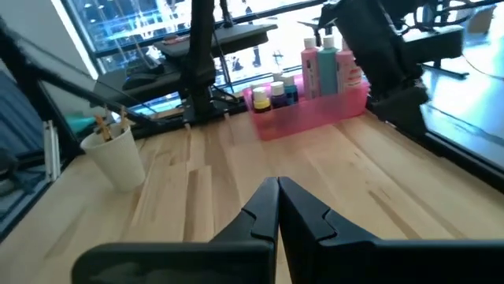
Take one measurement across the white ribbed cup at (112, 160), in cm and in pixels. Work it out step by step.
Actual size ~ 7.2 cm
Edge pixels: (101, 170), (134, 143)
Size in the image = sqrt((134 - 101)**2 + (170 - 143)**2) = 43 px
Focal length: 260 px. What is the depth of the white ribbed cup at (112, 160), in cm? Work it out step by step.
Depth = focal length * actual size / size in the image = 260 * 7.2 / 43 = 43.5 cm
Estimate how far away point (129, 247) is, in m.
0.04
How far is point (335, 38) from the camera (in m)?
0.53
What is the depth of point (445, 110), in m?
2.06
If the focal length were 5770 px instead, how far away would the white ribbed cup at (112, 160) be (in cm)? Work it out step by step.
Depth = focal length * actual size / size in the image = 5770 * 7.2 / 43 = 966.1 cm
